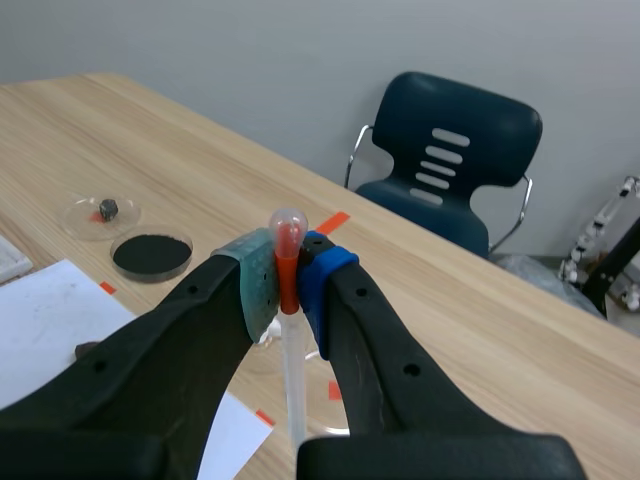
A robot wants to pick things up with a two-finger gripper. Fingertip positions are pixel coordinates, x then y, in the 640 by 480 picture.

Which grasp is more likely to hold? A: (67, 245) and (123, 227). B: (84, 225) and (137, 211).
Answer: B

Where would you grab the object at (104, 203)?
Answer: [[91, 216], [126, 212]]

